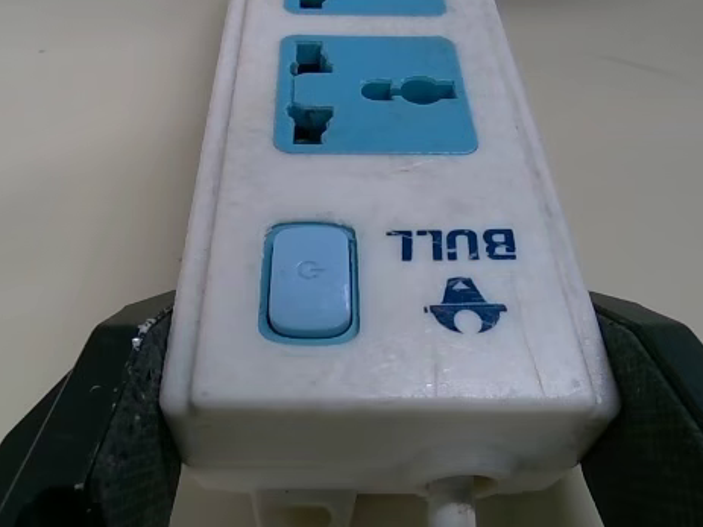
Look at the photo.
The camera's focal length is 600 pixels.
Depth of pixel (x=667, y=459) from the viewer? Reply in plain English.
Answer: It's 2.7 in away.
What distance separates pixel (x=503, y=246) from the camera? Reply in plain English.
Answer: Close to 3.3 in.
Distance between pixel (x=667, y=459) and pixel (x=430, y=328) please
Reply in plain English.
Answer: Somewhere around 1.2 in.
